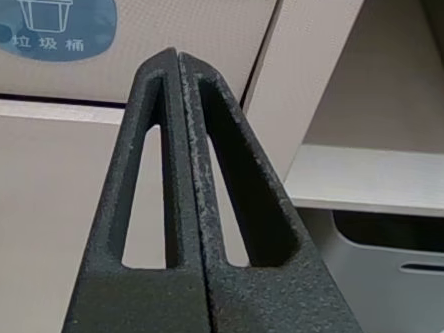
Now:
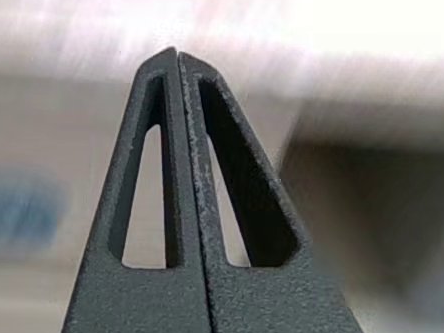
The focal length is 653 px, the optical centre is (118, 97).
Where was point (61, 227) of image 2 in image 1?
[108, 51]
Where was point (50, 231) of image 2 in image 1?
[96, 56]
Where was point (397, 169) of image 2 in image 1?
out of view
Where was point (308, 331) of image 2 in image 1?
on the gripper
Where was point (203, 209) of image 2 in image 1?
on the gripper
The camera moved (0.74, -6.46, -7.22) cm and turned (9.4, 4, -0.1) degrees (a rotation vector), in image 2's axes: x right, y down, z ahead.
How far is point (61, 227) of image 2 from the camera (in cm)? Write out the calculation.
Match in image 1: (108, 51)
Lens distortion: small
Corrected for the turn = (108, 51) rotated by (-9.4, -4, 0.1) degrees = (62, 158)
Disparity in y = 158 - 227 = -69 px
Pixels from centre = 158 - 97 = 61 px
Depth = (focal length * move down - pixels from centre * move ahead) / disparity = (653 * (-6.46) - 61 * (-7.22)) / (-69) = (-4218.38 - (-440.42)) / (-69) = -3777.96 / (-69) = 54.8 cm
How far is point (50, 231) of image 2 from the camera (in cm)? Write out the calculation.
Match in image 1: (96, 56)
Lens distortion: small
Corrected for the turn = (96, 56) rotated by (-9.4, -4, 0.1) degrees = (50, 163)
Disparity in y = 163 - 231 = -68 px
Pixels from centre = 163 - 97 = 66 px
Depth = (focal length * move down - pixels from centre * move ahead) / disparity = (653 * (-6.46) - 66 * (-7.22)) / (-68) = (-4218.38 - (-476.52)) / (-68) = -3741.86 / (-68) = 55.0 cm
